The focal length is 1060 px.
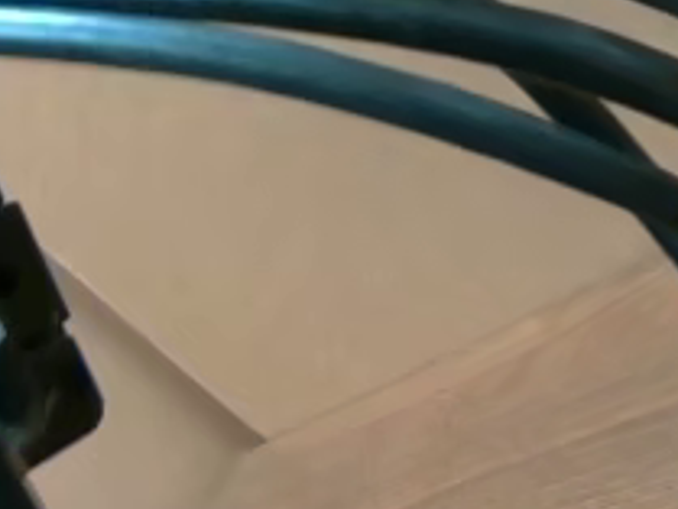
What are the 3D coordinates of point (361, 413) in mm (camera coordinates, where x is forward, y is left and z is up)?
(1037, -25, -154)

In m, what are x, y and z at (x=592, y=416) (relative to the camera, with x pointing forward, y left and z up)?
(0.700, -0.171, -0.109)

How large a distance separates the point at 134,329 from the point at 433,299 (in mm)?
407

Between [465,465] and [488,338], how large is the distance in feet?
0.498

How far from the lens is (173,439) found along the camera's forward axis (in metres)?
1.221

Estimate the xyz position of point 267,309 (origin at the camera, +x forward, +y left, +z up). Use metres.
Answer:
(1.052, 0.067, -0.054)

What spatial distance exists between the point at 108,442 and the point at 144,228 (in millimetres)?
269

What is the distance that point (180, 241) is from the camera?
1.043 m

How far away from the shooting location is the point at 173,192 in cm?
99.5

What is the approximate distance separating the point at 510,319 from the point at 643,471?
0.299 metres

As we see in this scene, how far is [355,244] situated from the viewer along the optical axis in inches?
36.73

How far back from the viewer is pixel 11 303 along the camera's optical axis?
0.221 meters

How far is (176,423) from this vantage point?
48.31 inches

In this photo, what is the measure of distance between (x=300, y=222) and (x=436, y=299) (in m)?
0.139

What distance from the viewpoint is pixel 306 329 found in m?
1.045

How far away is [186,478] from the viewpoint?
1.216 m

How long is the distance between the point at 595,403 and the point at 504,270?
0.621 feet

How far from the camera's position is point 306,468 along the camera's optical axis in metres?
1.053
